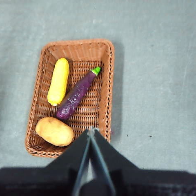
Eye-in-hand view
Along its longest axis, the purple eggplant at (76, 95) measures 15 centimeters.
The actual distance between the tan potato at (54, 130) and the basket at (106, 81) is close to 16 centimeters.
To grasp the long yellow ridged vegetable at (58, 81), the gripper must open about 4 centimeters.
Tip to tip, the long yellow ridged vegetable at (58, 81) measures about 13 centimeters.
